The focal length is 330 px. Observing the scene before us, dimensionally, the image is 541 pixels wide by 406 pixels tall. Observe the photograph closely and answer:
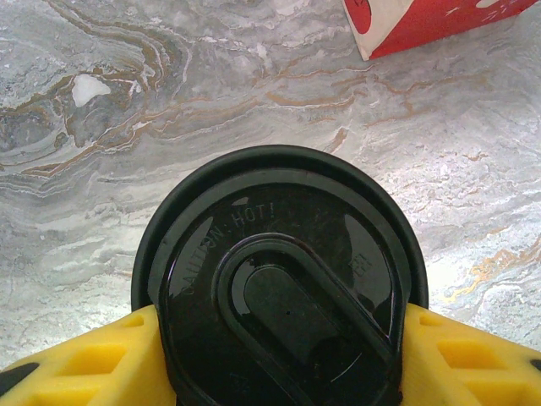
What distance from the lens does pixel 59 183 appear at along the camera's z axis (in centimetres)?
19.0

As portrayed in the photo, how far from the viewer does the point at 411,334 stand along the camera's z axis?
7.9 cm

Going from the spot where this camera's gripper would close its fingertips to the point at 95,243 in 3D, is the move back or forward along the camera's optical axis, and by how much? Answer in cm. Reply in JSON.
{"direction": "forward", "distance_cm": 9.7}

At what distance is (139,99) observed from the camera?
19.5 centimetres

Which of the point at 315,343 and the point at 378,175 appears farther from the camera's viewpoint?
the point at 378,175

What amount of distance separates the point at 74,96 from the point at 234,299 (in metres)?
0.175

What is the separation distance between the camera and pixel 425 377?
67 millimetres

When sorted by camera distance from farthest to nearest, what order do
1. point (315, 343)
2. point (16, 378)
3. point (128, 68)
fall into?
1. point (128, 68)
2. point (315, 343)
3. point (16, 378)

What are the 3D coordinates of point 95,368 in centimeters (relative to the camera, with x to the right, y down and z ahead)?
(-3.4, 3.1, 6.2)

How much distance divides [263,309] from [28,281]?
172 mm

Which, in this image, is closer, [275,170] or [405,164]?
[275,170]

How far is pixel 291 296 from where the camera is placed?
84mm

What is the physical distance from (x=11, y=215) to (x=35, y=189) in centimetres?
1.9

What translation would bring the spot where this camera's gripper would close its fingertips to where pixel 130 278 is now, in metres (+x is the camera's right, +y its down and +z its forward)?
(-0.084, 0.008, 0.097)

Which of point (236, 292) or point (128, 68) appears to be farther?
point (128, 68)

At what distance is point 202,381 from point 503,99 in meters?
0.233

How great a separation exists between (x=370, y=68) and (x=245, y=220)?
0.525ft

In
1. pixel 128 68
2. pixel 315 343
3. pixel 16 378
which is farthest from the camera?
pixel 128 68

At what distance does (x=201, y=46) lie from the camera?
198 mm

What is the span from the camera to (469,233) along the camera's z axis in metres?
0.202

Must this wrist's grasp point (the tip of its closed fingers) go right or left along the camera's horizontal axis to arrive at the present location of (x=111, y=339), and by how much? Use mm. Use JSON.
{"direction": "left", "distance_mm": 38}

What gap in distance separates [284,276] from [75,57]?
0.193 meters

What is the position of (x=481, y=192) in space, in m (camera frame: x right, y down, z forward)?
(0.128, -0.007, 0.204)

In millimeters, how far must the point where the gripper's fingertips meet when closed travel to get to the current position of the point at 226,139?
130

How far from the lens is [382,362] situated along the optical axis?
0.269 ft

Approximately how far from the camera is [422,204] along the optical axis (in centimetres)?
20.1

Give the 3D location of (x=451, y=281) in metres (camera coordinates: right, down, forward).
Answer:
(0.108, 0.047, 0.200)
